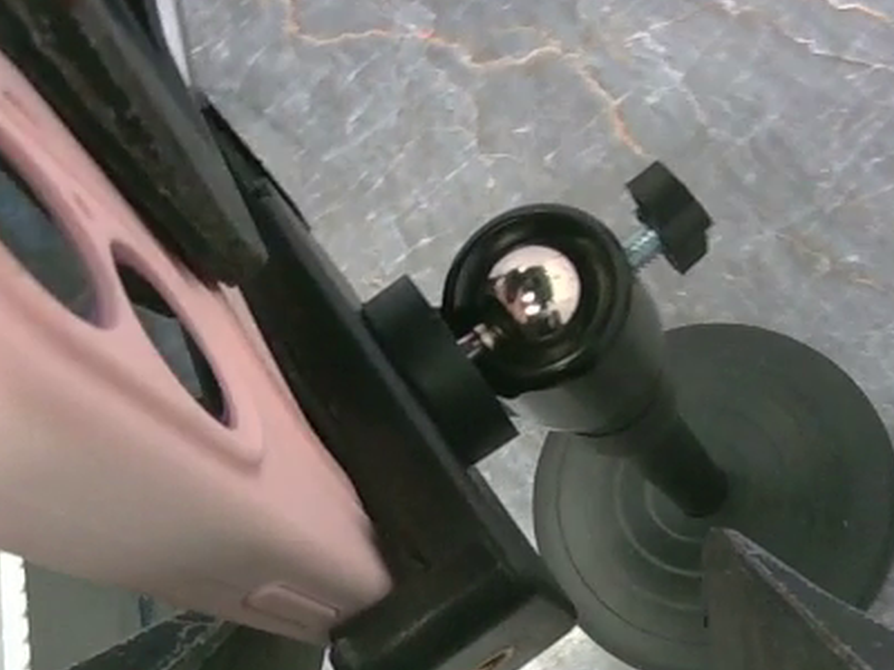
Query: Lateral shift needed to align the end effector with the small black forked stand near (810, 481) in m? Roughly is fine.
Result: That's 0.09 m right.
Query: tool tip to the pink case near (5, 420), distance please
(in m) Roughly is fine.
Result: My estimate: 0.11 m.
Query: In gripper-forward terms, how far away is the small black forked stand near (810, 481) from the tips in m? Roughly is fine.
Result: 0.08 m forward.
